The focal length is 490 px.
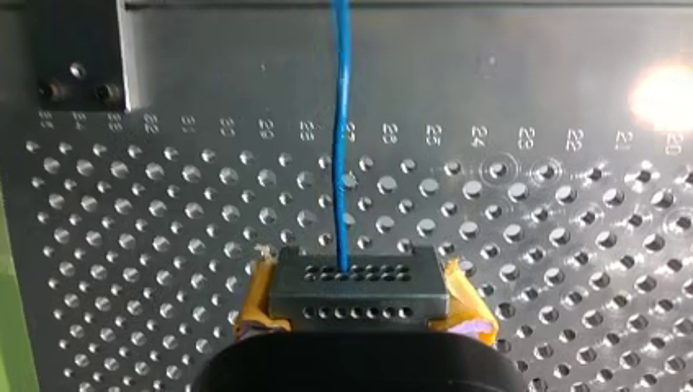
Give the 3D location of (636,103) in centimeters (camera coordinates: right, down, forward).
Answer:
(12.0, -4.4, 20.7)

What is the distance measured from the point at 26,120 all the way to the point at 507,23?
24.3 cm

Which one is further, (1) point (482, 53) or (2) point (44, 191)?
(2) point (44, 191)

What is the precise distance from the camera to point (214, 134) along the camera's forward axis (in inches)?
9.57

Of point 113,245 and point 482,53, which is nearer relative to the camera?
point 482,53

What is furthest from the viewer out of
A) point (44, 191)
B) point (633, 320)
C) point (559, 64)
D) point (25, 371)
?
point (25, 371)

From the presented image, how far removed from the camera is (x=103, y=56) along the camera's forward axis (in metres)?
0.24

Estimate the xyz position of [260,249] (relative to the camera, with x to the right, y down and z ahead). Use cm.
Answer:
(-4.6, 2.0, 25.6)

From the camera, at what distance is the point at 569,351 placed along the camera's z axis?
0.794 ft

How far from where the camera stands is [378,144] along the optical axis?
23.0 centimetres

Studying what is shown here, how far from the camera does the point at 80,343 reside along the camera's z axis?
11.59 inches

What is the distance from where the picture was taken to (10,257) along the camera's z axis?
0.29m

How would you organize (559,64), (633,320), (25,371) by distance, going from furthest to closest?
(25,371)
(633,320)
(559,64)

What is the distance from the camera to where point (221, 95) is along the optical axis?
0.24m

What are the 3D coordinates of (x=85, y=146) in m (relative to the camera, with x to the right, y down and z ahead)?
(-0.137, -0.033, 0.257)

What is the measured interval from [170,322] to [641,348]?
0.800 feet

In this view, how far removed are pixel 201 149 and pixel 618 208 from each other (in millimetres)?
197

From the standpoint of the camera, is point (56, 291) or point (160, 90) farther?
point (56, 291)

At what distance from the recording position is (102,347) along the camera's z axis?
292 mm

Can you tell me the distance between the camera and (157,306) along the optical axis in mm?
277

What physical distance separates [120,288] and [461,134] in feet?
0.68

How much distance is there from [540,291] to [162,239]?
0.20 m

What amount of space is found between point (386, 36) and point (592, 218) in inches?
4.85
